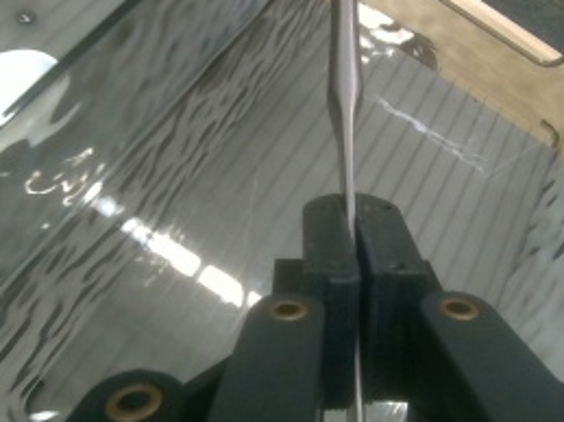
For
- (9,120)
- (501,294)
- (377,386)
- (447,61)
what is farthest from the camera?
(447,61)

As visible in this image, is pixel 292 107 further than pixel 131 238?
Yes

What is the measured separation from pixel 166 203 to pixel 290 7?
0.092m

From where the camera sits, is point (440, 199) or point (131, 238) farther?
point (440, 199)

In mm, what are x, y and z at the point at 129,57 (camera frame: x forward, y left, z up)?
(166, 53, 54)

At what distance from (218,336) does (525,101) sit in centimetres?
20.4

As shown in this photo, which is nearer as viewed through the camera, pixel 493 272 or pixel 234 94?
pixel 234 94

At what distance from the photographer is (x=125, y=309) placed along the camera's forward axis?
189 millimetres

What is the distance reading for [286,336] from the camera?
0.211 feet

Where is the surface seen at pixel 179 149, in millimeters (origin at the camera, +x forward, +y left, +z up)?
(164, 35, 21)

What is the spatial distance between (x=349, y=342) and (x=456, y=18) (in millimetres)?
222

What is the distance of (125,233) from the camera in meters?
0.166

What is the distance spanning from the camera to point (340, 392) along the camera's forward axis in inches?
3.07

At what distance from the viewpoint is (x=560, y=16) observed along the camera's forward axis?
0.214 meters

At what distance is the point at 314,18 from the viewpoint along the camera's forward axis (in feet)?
0.765

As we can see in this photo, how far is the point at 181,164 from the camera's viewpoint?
0.178 m

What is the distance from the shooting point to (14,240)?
0.554ft

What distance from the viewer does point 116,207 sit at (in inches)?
5.68

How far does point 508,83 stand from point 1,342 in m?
0.256

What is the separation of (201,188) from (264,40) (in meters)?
0.069

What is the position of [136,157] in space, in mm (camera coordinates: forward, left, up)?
(135, 41, 15)

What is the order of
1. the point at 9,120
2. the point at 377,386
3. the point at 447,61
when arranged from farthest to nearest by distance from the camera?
the point at 447,61 > the point at 9,120 > the point at 377,386

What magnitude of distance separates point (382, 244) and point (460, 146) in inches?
7.21
